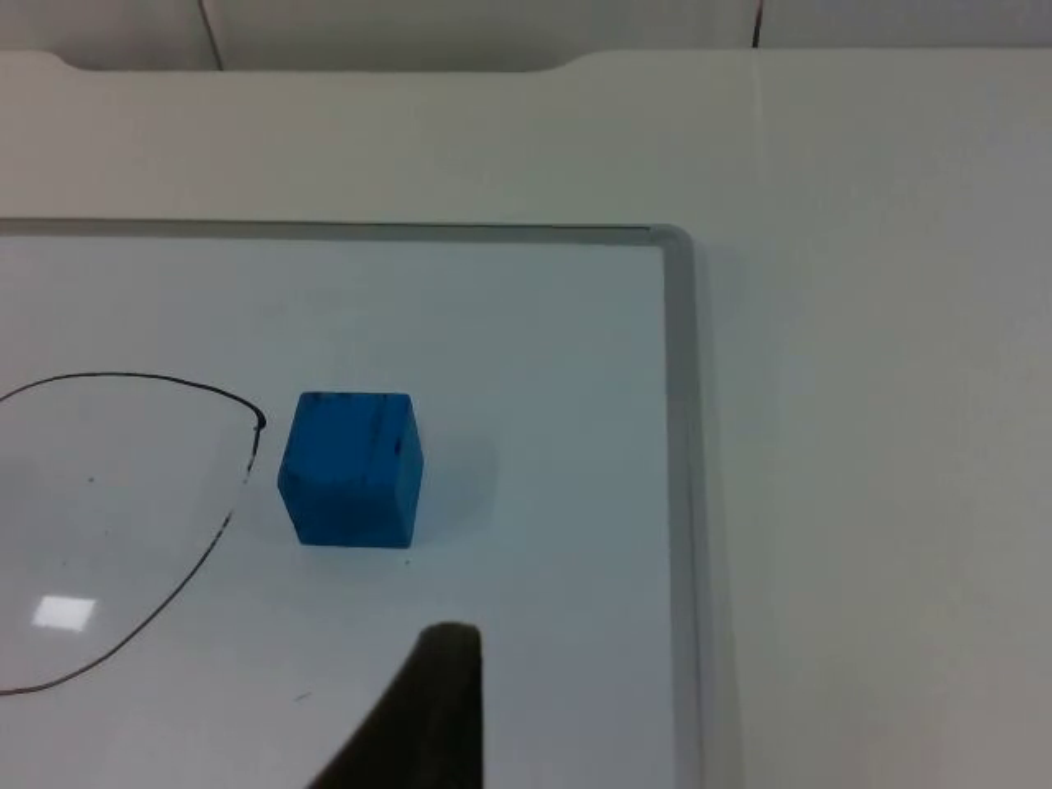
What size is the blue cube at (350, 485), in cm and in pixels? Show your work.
Physical size ~ 6.8 cm
Endpoints: (349, 545), (352, 393)
Size in pixels = sqrt((352 - 349)**2 + (545 - 393)**2) = 152 px
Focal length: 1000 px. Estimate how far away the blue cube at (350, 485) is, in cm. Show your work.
Depth = focal length * physical size / size in pixels = 1000 * 6.8 / 152 = 44.7 cm
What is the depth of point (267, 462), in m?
0.482
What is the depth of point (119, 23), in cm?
74.9
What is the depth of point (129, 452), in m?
0.491
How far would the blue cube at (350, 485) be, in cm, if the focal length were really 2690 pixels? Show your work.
Depth = focal length * physical size / size in pixels = 2690 * 6.8 / 152 = 120.3 cm
